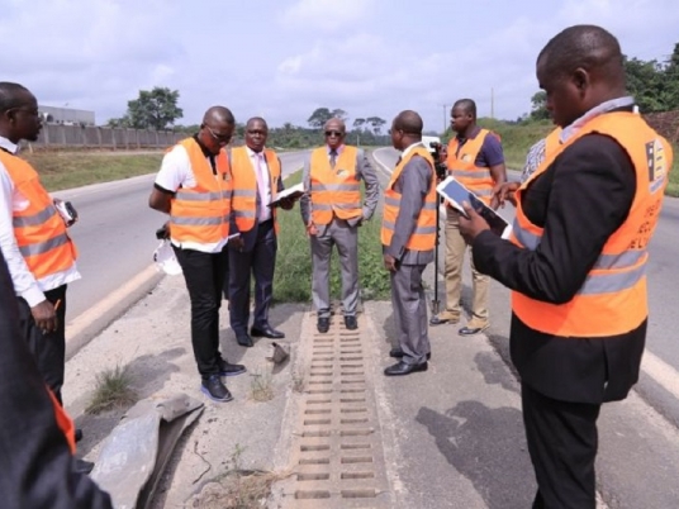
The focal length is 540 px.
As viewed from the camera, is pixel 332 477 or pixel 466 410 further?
pixel 466 410

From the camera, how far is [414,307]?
4097mm

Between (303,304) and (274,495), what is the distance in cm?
327

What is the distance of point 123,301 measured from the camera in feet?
18.8

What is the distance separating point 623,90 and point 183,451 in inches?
105

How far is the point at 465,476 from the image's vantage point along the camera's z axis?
2.73m

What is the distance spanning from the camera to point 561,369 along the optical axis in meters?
1.76

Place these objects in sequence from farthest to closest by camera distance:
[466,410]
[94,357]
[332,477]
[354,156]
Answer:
[354,156]
[94,357]
[466,410]
[332,477]

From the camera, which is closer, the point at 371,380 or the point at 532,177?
the point at 532,177

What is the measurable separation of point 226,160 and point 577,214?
2.92 metres

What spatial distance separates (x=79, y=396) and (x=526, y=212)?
3232mm

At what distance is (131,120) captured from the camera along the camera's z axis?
5864cm

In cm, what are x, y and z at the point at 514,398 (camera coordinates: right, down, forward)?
(113, 93, 353)

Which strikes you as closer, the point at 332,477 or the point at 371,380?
the point at 332,477

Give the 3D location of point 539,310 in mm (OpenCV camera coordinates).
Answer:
(656, 185, 1802)

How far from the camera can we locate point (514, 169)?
92.1 feet

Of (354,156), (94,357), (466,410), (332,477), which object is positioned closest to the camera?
(332,477)

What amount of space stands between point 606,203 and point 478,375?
259cm

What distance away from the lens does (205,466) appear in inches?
111

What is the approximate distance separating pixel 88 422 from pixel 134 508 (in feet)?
4.14

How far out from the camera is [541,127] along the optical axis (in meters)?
43.9

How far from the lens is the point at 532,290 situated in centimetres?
169

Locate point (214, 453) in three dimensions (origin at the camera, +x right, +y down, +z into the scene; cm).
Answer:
(-68, 109, 295)
